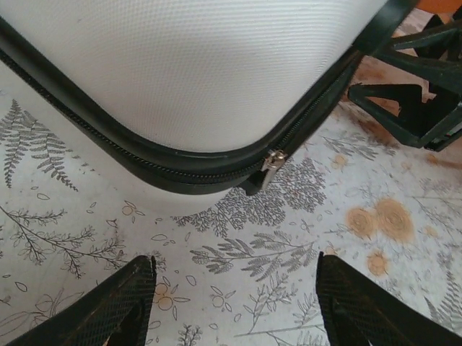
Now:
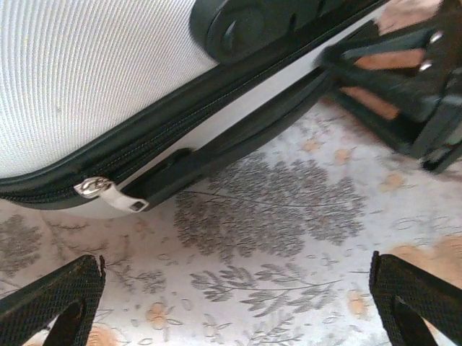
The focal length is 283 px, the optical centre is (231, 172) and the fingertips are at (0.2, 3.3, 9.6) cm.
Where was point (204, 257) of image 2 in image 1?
[201, 233]
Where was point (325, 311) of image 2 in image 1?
[311, 267]
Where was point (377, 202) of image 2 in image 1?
[332, 176]
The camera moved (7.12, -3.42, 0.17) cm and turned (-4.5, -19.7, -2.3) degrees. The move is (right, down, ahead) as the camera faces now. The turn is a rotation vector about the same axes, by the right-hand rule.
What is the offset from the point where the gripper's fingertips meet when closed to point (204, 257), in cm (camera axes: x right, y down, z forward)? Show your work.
In image 1: (201, 233)
Lens distortion: small
Corrected for the turn = (201, 233) rotated by (4.5, 19.7, 2.3) degrees = (297, 212)
Disparity in x = 297 − 204 = 93 px
Pixels from centre = 297 − 231 = 66 px
Depth = (focal length × move right − pixels from centre × move ahead) / disparity = (283 × 7.12 − 66 × 0.17) / 93 = (2014.96 − 11.22) / 93 = 2003.74 / 93 = 21.5 cm
Right of the camera = (x − centre x) × depth / focal length = (204 − 231) × 21.5 / 283 = -2.1 cm
Down from the camera = (y − centre y) × depth / focal length = (257 − 172) × 21.5 / 283 = 6.5 cm
From the fingertips = (right, down, depth) − fingertips = (-2.1, 6.5, 21.5) − (0.2, 3.3, 9.6) = (-2.3, 3.2, 11.9) cm
Between the fingers? no
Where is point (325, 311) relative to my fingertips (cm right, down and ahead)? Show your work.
In image 1: (311, 267)
Lens distortion: small
Corrected for the turn = (311, 267) rotated by (4.5, 19.7, 2.3) degrees = (424, 263)
Disparity in x = 424 − 325 = 99 px
Pixels from centre = 424 − 231 = 193 px
Depth = (focal length × move right − pixels from centre × move ahead) / disparity = (283 × 7.12 − 193 × 0.17) / 99 = (2014.96 − 32.81) / 99 = 1982.15 / 99 = 20.0 cm
Right of the camera = (x − centre x) × depth / focal length = (325 − 231) × 20.0 / 283 = 6.6 cm
Down from the camera = (y − centre y) × depth / focal length = (311 − 172) × 20.0 / 283 = 9.8 cm
From the fingertips = (right, down, depth) − fingertips = (6.6, 9.8, 20.0) − (0.2, 3.3, 9.6) = (6.4, 6.5, 10.4) cm
Between the fingers? no
